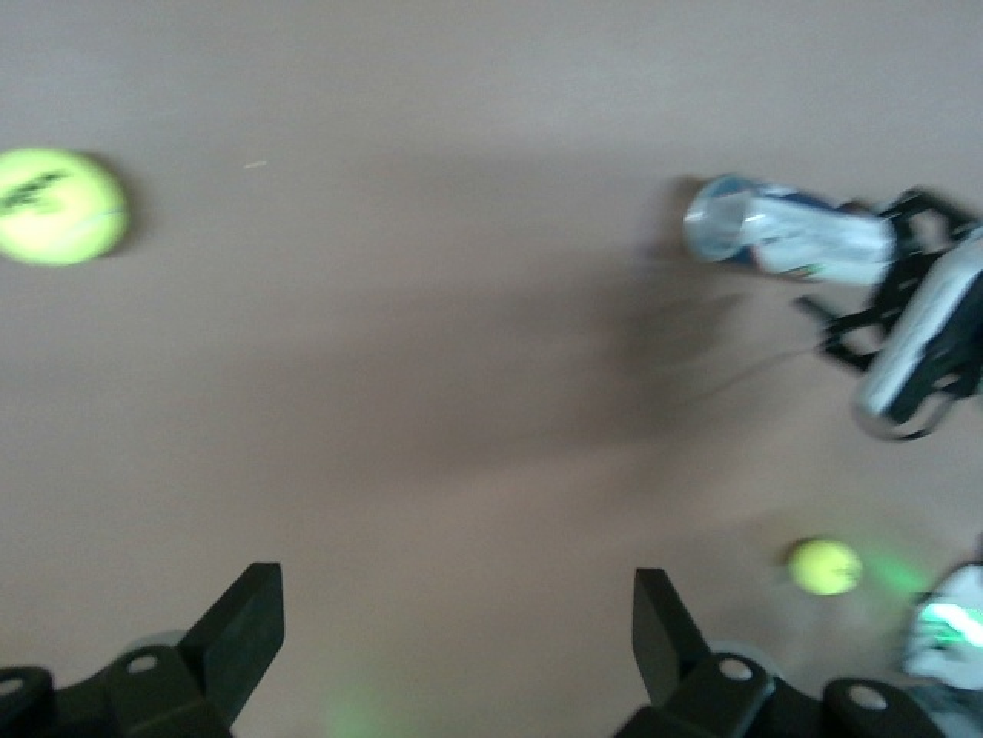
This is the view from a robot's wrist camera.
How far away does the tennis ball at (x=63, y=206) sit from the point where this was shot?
~33.8 centimetres.
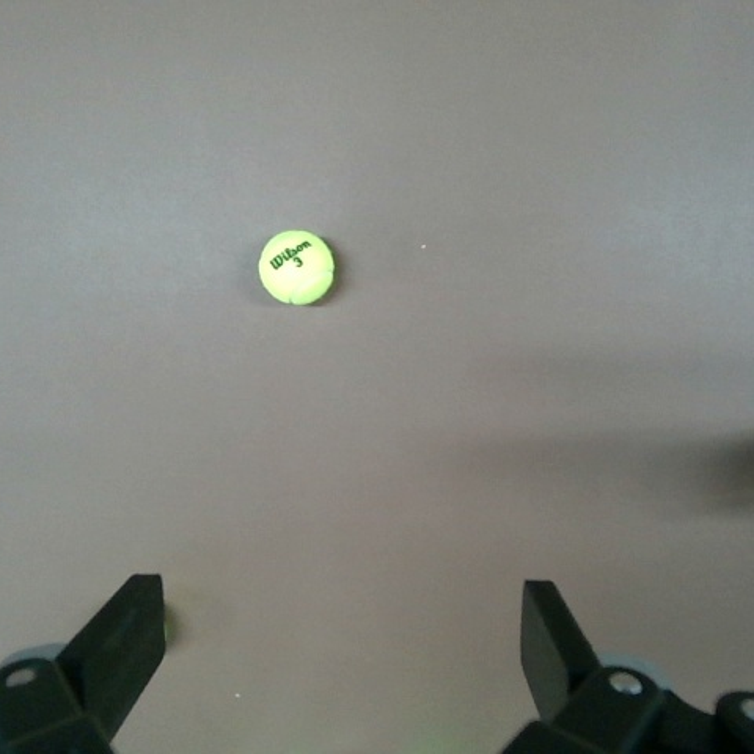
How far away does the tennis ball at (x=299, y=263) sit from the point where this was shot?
~54.0 centimetres.
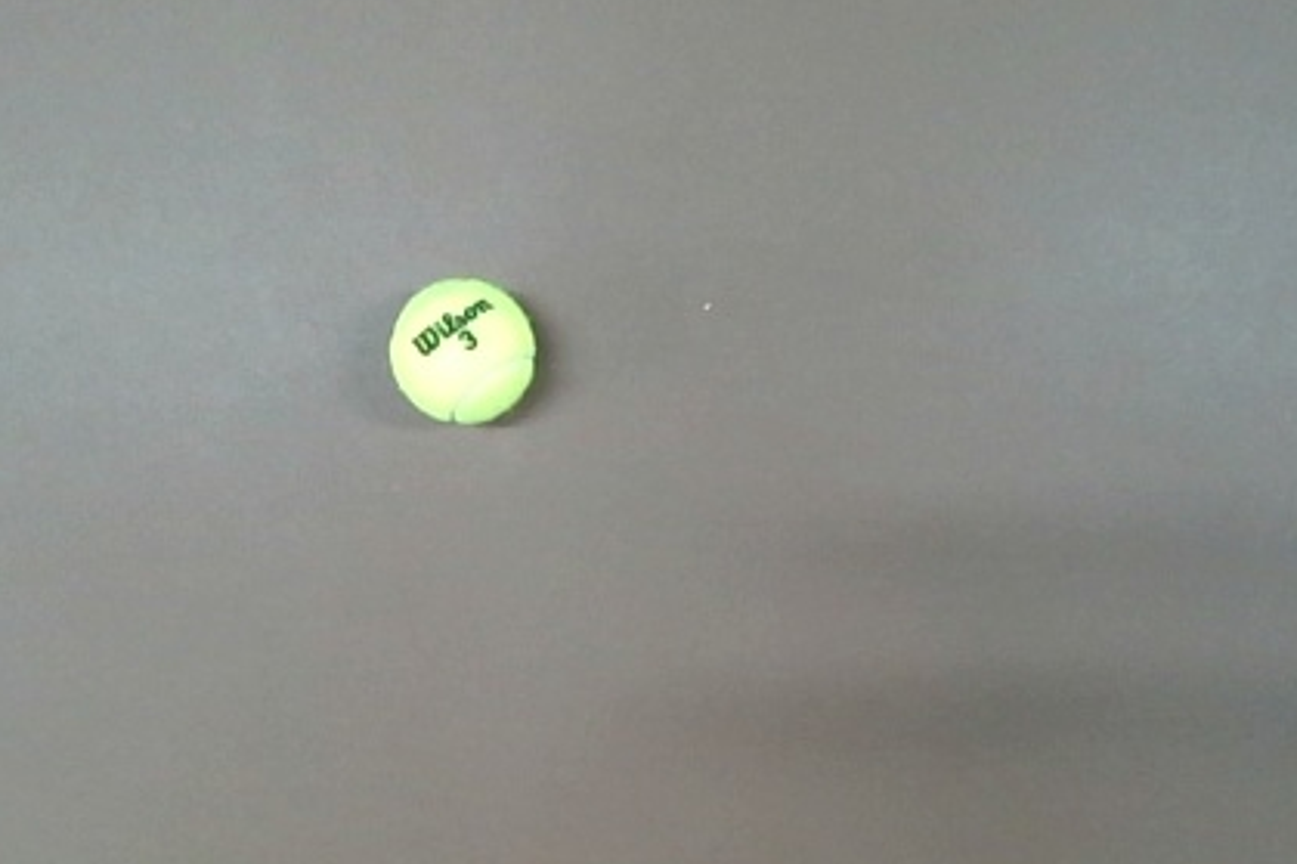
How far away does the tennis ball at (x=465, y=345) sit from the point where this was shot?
~54.7 centimetres.
